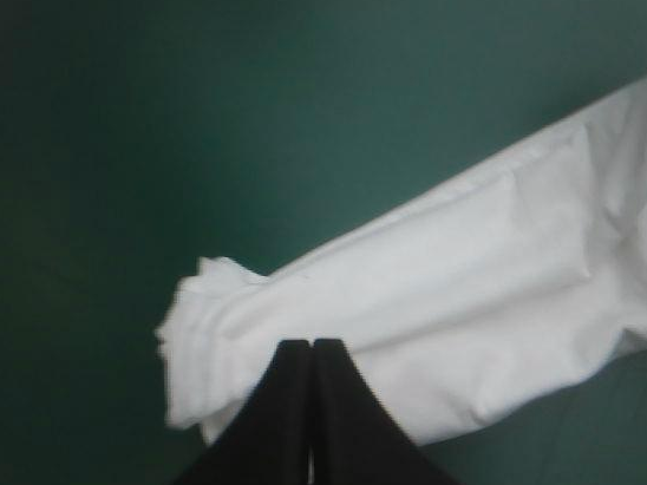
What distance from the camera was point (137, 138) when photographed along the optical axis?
0.367 m

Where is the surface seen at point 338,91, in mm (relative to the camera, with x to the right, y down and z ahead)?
(9, -92, 351)

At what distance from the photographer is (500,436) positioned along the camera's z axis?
30.6cm

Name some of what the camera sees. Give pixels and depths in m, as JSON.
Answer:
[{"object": "T-shirt", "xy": [468, 303], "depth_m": 0.291}]

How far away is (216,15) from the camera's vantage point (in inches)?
14.55

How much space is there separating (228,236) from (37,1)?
21.4cm

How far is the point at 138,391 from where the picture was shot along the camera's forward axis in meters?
0.344

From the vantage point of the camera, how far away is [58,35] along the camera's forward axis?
1.262 feet

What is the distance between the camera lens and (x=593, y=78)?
0.329 metres

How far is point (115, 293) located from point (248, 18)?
191 mm

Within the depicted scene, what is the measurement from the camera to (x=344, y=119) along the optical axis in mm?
348

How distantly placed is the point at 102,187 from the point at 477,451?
268 millimetres

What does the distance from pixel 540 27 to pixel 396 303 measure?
182 millimetres

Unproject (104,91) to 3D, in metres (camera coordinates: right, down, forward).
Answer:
(-0.142, -0.098, 0.375)

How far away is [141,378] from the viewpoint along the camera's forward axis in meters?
0.345
